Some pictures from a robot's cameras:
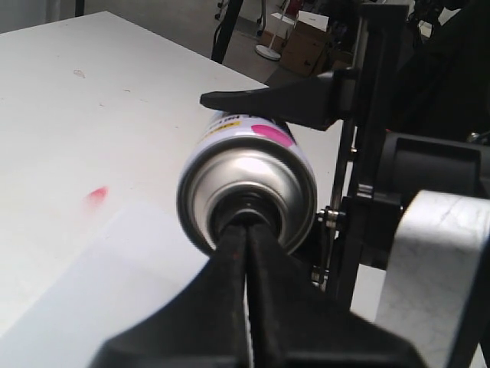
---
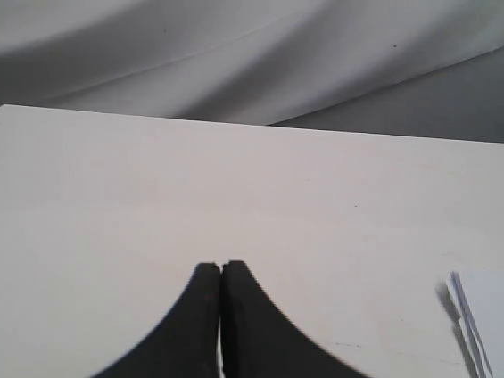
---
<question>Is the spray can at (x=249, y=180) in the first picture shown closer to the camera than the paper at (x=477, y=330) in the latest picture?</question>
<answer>Yes</answer>
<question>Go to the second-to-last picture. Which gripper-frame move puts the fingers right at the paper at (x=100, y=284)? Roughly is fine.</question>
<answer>Left 11 centimeters, down 12 centimeters, forward 15 centimeters</answer>
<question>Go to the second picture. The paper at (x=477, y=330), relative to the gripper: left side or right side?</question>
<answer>Right</answer>
